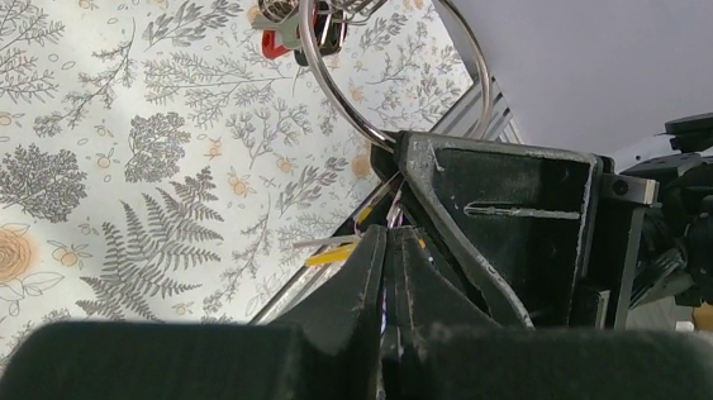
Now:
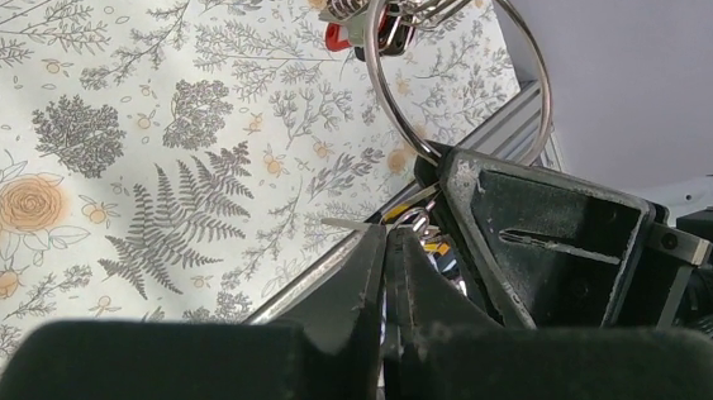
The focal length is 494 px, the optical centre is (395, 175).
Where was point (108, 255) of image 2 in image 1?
[85, 295]
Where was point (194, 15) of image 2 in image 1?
[139, 52]
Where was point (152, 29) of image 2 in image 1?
[100, 71]
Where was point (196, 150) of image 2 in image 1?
[160, 181]
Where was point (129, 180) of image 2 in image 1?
[97, 219]
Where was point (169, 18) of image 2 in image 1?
[115, 58]
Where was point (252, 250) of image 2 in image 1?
[230, 271]
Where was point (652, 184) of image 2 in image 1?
[612, 153]
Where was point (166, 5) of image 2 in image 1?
[110, 46]
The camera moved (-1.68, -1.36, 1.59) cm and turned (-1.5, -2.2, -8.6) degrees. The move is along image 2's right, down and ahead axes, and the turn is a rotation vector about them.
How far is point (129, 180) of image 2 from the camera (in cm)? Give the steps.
In image 1: (97, 219)
Lens distortion: small
With the camera's turn undone = (97, 219) rotated by (1.5, 2.2, 8.6) degrees = (120, 163)
Shift in y = 163 - 180 = -17 px
Pixels from centre = 163 - 175 = -12 px
Depth = (focal length * move down - pixels from centre * move ahead) / shift = (494 * (-1.36) - (-12) * 1.59) / (-17) = (-671.84 - (-19.08)) / (-17) = -652.76 / (-17) = 38.4 cm
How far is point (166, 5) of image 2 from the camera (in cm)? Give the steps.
In image 1: (110, 46)
Lens distortion: small
With the camera's turn undone = (110, 46) rotated by (1.5, 2.2, 8.6) degrees = (155, -5)
Shift in x = 155 - 166 = -11 px
Pixels from centre = 155 - 395 = -240 px
Depth = (focal length * move right - pixels from centre * move ahead) / shift = (494 * (-1.68) - (-240) * 1.59) / (-11) = (-829.92 - (-381.6)) / (-11) = -448.32 / (-11) = 40.8 cm
